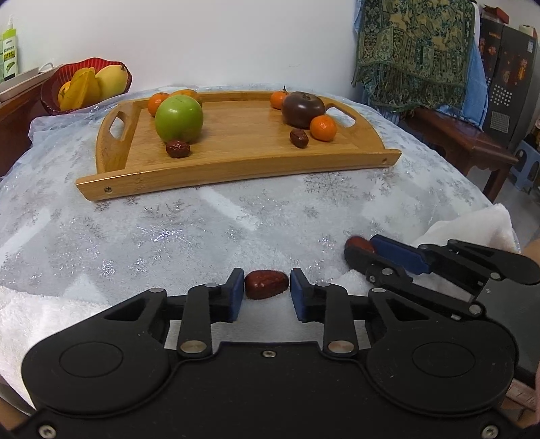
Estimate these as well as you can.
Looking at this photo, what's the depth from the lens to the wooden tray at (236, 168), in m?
Roughly 0.238 m from the viewpoint.

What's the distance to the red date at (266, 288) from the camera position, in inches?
The camera is 6.0 in from the red date at (266, 288).

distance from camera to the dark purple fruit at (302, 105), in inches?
13.1 in, roughly.

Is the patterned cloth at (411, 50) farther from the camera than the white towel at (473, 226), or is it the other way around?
It's the patterned cloth.

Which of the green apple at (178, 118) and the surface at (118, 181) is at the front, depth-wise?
The surface at (118, 181).

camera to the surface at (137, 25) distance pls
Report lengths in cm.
48.5 cm from the camera.

